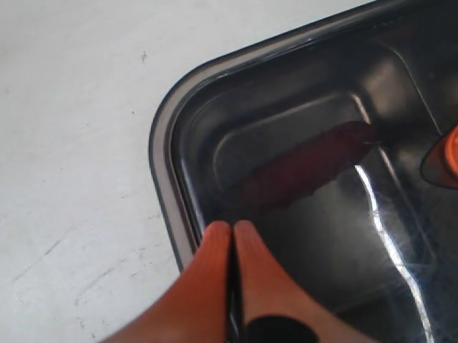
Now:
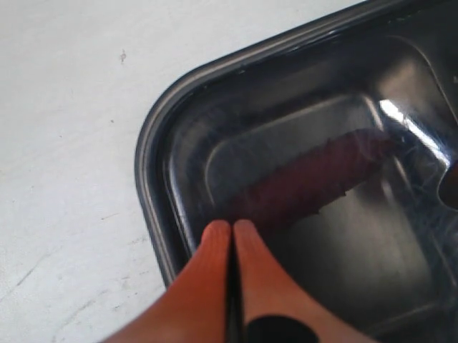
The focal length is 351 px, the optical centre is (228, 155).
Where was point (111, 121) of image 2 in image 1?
[132, 112]
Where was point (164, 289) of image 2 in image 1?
[176, 259]
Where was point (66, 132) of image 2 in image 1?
[92, 121]
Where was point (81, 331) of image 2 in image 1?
[102, 295]
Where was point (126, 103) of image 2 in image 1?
[145, 97]
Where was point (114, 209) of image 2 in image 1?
[133, 189]
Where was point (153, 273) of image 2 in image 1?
[166, 245]
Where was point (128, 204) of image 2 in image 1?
[145, 184]
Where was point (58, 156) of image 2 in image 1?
[85, 142]
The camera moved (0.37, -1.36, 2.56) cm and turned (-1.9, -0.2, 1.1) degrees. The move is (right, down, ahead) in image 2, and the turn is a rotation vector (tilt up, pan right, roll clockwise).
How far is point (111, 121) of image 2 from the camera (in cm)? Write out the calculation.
Same point in image 1: (132, 112)
Lens distortion: small
Corrected for the turn = (132, 112) rotated by (1.9, 0.2, -1.1) degrees = (132, 102)
Shift in x = 132 - 111 = 21 px
Pixels from centre = 132 - 228 = -96 px
Depth = (focal length · move right - pixels from centre · move ahead) / shift = (351 · 0.37 - (-96) · 2.56) / 21 = (129.87 - (-245.76)) / 21 = 375.63 / 21 = 17.9 cm
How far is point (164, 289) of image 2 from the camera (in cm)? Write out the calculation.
Same point in image 1: (176, 259)
Lens distortion: small
Corrected for the turn = (176, 259) rotated by (1.9, 0.2, -1.1) degrees = (180, 247)
Shift in y = 247 - 289 = -42 px
Pixels from centre = 247 - 155 = 92 px
Depth = (focal length · move down - pixels from centre · move ahead) / shift = (351 · (-1.36) - 92 · 2.56) / (-42) = (-477.36 - 235.52) / (-42) = -712.88 / (-42) = 17.0 cm
